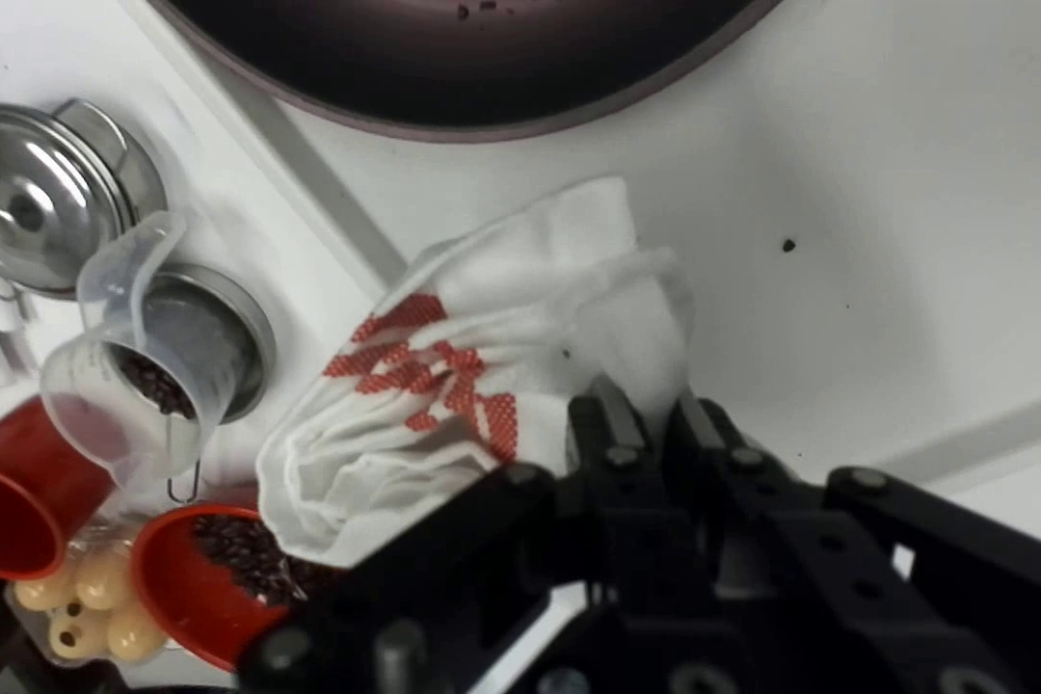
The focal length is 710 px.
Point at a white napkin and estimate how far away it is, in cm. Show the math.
Location: (531, 306)
Edge pixels: (257, 463), (683, 281)
Size in the image = sqrt((683 - 257)^2 + (463 - 281)^2) = 463 px
Real size ≈ 11.1 cm
Distance from the camera = focal length * real size / size in the image = 710 * 11.1 / 463 = 17.0 cm
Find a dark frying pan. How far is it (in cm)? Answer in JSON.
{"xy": [445, 70], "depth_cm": 30.3}
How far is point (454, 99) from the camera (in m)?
0.29
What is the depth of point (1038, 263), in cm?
32.1
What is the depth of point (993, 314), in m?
0.34
